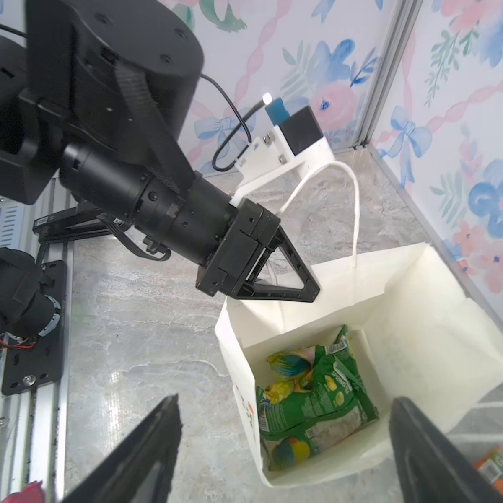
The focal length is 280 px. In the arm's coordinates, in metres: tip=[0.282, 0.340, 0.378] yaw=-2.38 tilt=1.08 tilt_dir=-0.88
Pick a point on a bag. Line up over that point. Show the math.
Bag: at (434, 353)
Going straight down, the gripper lands at: (257, 442)
Gap right in the picture: about 0.180 m
Gap up in the picture: about 0.071 m
Picture right, in the arm's axes = (cos(yaw), sin(yaw)) = (cos(-2.38), sin(-2.38)) = (-0.724, -0.690)
Picture up, in the arm's axes = (-sin(yaw), cos(yaw)) = (0.690, -0.724)
Move = gap right * picture right + gap up * picture up = 0.180 * (-0.724, -0.690) + 0.071 * (0.690, -0.724) = (-0.081, -0.176) m
Target = tip + move = (0.282, 0.340) + (-0.081, -0.176) = (0.201, 0.164) m
Length of the move = sqrt((-0.081)^2 + (-0.176)^2) = 0.194 m
Lined up already (within 0.02 m)? 0.194 >= 0.02, so no
